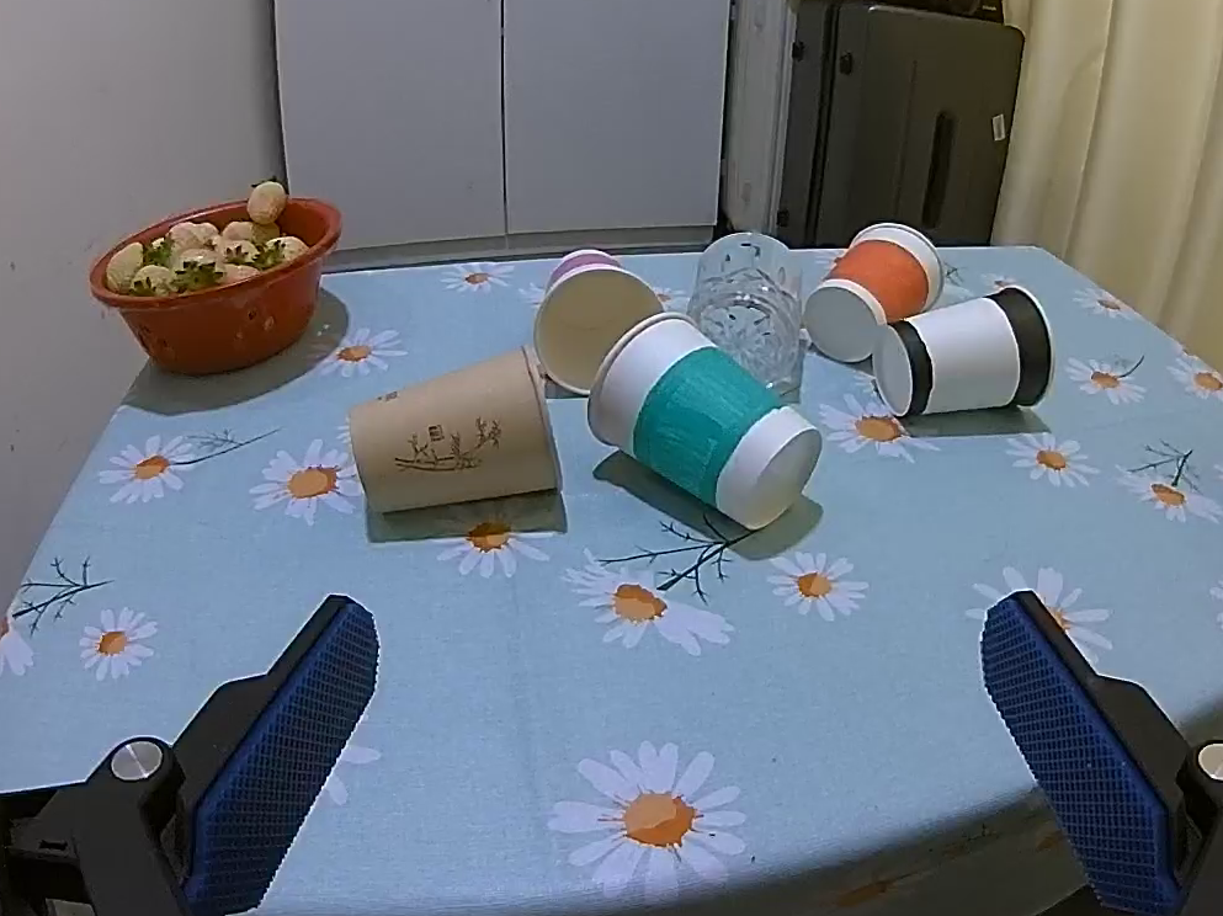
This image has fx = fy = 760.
Which vertical direction in the frame gets the brown cup at [455, 446] over to the blue daisy cloth at [682, 677]?
Answer:
down
Along the camera's axes, how far is it from the brown cup at [455, 446] to the teal-banded cup at [707, 421] in each of left/right, up/down and forward/back? In millimeters, please. Roughly is fine.
Answer:
right by 107 millimetres, up by 10 millimetres, forward by 14 millimetres
With respect to the black-and-white cup at [966, 353], is the teal-banded cup at [707, 421] on the right or the left as seen in the photo?
Answer:
left
In relation to the blue daisy cloth at [682, 677], is the black-and-white cup at [966, 353] right or left in the image?
Answer:
right
Given that the black-and-white cup at [966, 353] won't move, must the pink cup at [586, 323] go left or right to reach it?
Answer:
right
